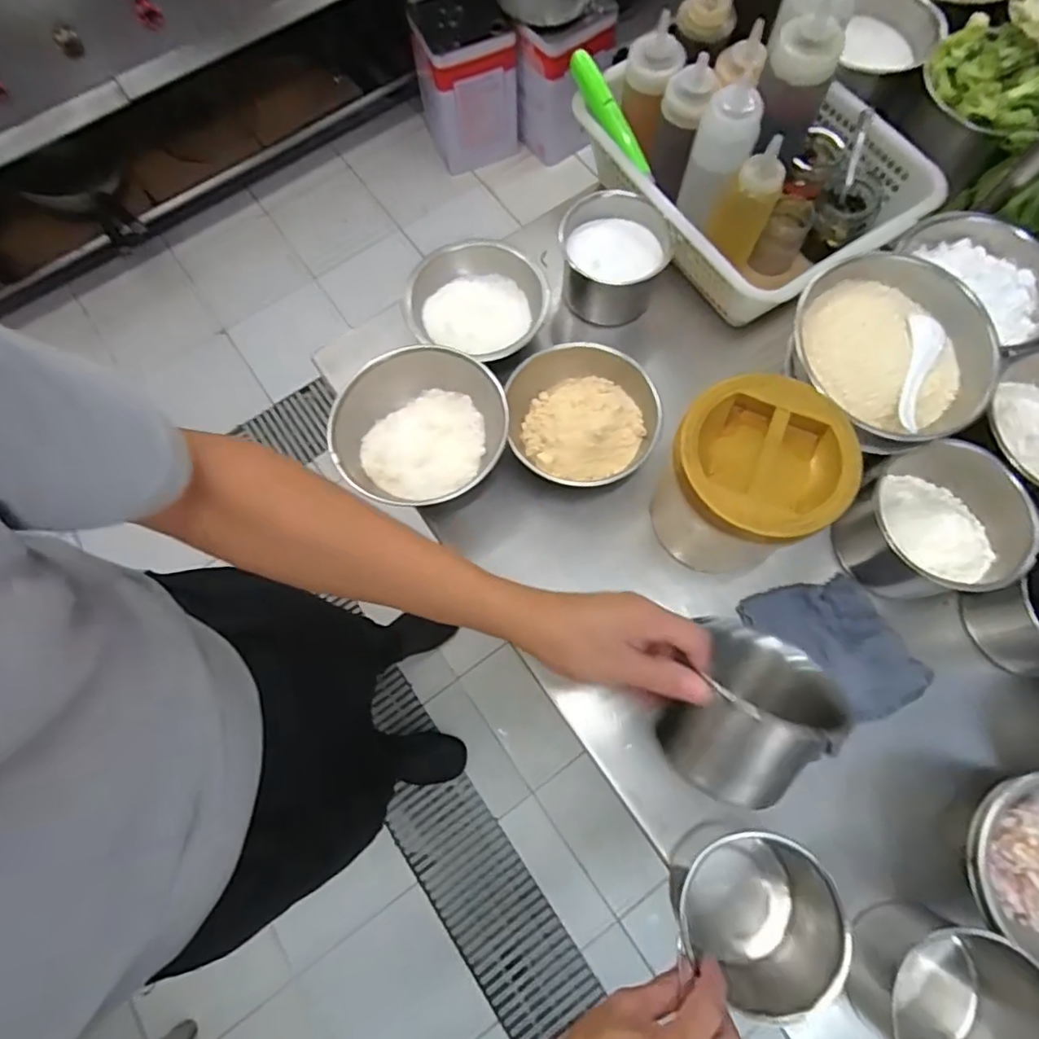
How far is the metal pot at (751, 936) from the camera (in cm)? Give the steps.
Edges: (760, 831), (760, 1020)
Actual size ≈ 15.0 cm
Apparent size = 1020 - 831 = 189 px
Focal length ≈ 580 px
Depth = focal length * actual size / apparent size = 580 * 15.0 / 189 = 46.0 cm
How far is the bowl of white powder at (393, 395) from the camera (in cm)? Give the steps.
Edges: (327, 426), (508, 426)
Actual size ≈ 19.1 cm
Apparent size = 508 - 327 = 181 px
Depth = focal length * actual size / apparent size = 580 * 19.1 / 181 = 61.2 cm
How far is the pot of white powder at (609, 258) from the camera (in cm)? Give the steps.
Edges: (613, 189), (613, 327)
Actual size ≈ 15.7 cm
Apparent size = 327 - 189 = 138 px
Depth = focal length * actual size / apparent size = 580 * 15.7 / 138 = 66.0 cm
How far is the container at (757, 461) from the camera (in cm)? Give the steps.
Edges: (657, 486), (861, 486)
Actual size ≈ 19.0 cm
Apparent size = 861 - 657 = 204 px
Depth = focal length * actual size / apparent size = 580 * 19.0 / 204 = 54.0 cm
